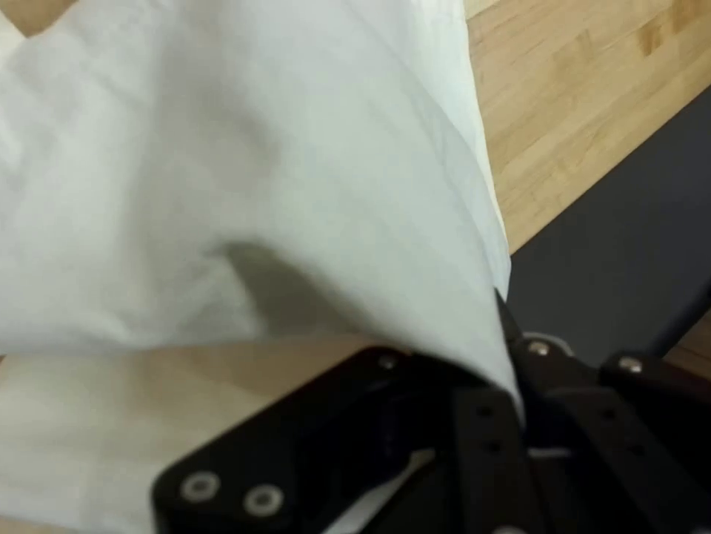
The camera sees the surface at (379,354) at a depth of 12cm.
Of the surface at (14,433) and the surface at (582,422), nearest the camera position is the surface at (582,422).
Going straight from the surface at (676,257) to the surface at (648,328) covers 32cm.
